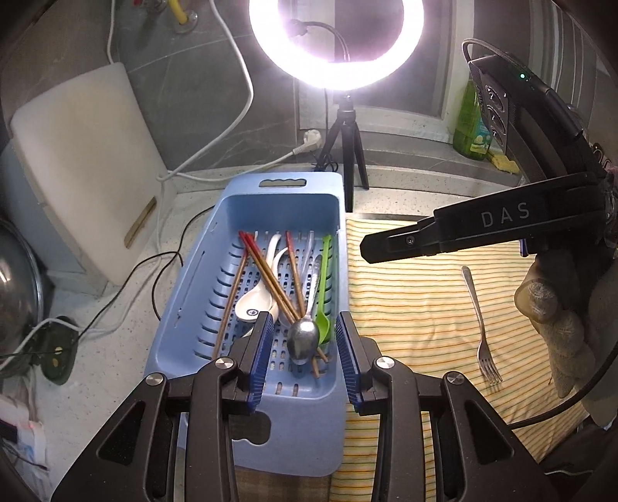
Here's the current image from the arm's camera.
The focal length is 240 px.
In camera coordinates, the tripod at (x=340, y=128) has a depth of 35.6 centimeters.
The Euclidean distance from the green bottle at (x=471, y=128) to pixel (x=473, y=242) measures 54.7 centimeters.
When pixel (x=237, y=455) and the metal fork at (x=481, y=328) are compared by camera distance, the farther is the metal fork at (x=481, y=328).
From the viewpoint, the green bottle at (x=471, y=128) is farther than the green plastic spoon at (x=322, y=326) by approximately 13.0 centimeters.
A string stretched from the tripod at (x=340, y=128) to the green plastic spoon at (x=322, y=326) would measure 31.2 centimeters.
Measured in 3D, the distance from the metal spoon at (x=305, y=342) to the striped cloth at (x=417, y=301) is 14.3 centimeters.
